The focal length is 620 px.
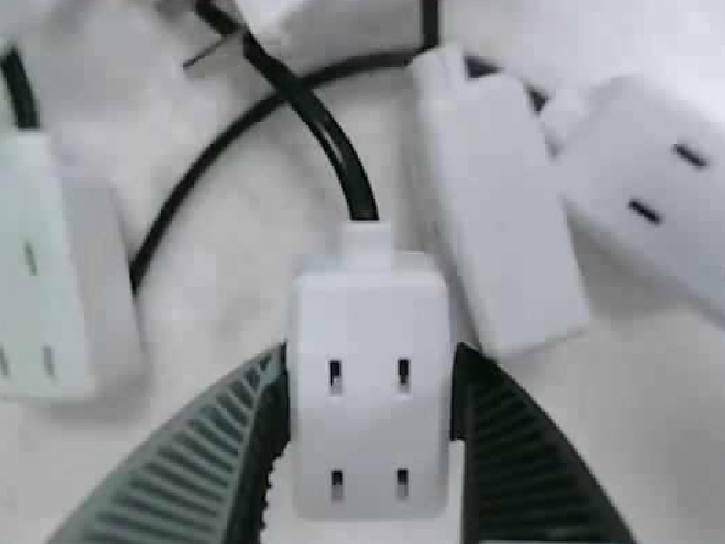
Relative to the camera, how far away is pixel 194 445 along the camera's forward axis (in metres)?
0.098

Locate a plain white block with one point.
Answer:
[499,219]

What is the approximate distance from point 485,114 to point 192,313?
7.5cm

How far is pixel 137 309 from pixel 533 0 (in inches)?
4.00

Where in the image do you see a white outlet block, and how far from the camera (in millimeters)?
(368, 411), 110 millimeters

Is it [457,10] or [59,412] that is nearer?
[457,10]

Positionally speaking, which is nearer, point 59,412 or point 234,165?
point 234,165

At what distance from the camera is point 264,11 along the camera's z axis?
0.107 metres

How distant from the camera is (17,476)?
15.4cm

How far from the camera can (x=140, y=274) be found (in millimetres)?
133

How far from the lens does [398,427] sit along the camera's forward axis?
11.1 cm

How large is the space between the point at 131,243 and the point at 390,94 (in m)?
0.063

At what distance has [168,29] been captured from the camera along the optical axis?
116mm

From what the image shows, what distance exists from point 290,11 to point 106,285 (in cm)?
6.5

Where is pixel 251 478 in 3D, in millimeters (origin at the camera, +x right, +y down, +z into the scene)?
(-16, 30, 93)

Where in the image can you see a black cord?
[321,131]

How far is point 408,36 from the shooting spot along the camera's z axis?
117 mm

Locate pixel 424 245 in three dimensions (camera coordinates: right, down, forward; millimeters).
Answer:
(13, -6, 133)

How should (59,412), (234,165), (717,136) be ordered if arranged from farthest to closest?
1. (59,412)
2. (234,165)
3. (717,136)

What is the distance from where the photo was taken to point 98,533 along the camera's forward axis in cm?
8.2
